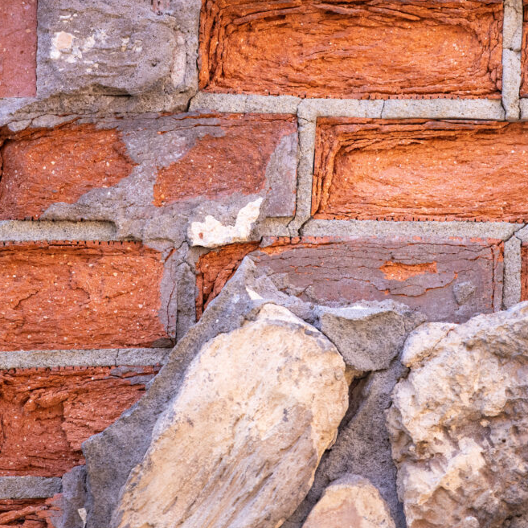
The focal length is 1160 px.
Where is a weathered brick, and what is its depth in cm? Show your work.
Pixel: (373, 272)
Opposite edges: (199, 263), (500, 277)
Size in the image = sqrt((500 - 199)^2 + (277 - 263)^2) = 301 px
Real size: about 23.5 cm
Distance = focal length * real size / size in the image = 1160 * 23.5 / 301 = 90.6 cm
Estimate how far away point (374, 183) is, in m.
0.930
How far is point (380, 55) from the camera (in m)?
0.930
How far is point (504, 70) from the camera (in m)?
0.917
